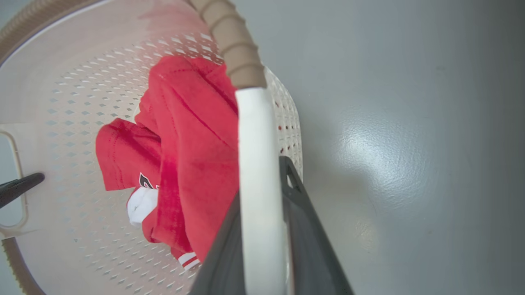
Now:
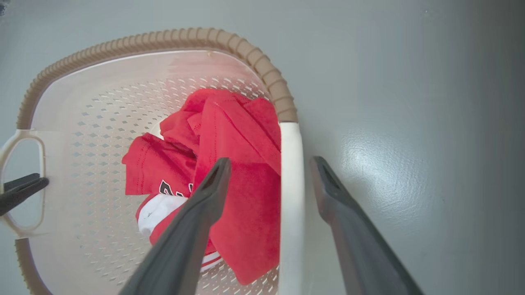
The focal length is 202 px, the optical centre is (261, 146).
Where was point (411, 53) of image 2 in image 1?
[413, 18]
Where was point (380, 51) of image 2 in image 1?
[380, 17]
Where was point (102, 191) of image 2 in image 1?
[92, 179]
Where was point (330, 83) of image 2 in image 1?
[327, 55]
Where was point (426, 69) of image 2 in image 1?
[430, 34]
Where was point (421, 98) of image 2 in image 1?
[425, 66]
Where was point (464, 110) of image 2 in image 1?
[471, 77]
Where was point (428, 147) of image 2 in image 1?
[433, 119]
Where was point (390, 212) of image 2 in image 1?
[393, 190]
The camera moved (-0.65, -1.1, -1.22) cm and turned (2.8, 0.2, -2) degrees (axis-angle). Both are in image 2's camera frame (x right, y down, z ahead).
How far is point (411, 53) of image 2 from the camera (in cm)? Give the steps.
Match in image 1: (413, 18)
Lens distortion: too large to triangulate
Depth ≈ 19.4 cm
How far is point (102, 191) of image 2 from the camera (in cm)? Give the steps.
Match in image 1: (92, 179)
Lens distortion: small
Without the rotation = (92, 179) rotated by (-2.8, -0.2, 2) degrees = (88, 183)
Shift in x = 88 − 102 = -14 px
Pixels from centre = 88 − 261 = -173 px
Depth = (focal length × move right − pixels from centre × move ahead) / shift = (202 × (-0.65) − (-173) × (-1.22)) / (-14) = (-131.3 − 211.06) / (-14) = -342.36 / (-14) = 24.5 cm
